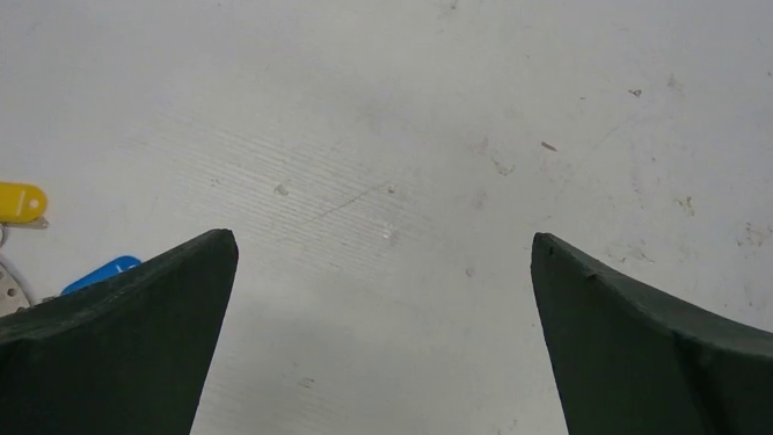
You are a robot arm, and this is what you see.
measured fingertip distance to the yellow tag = 25.4cm
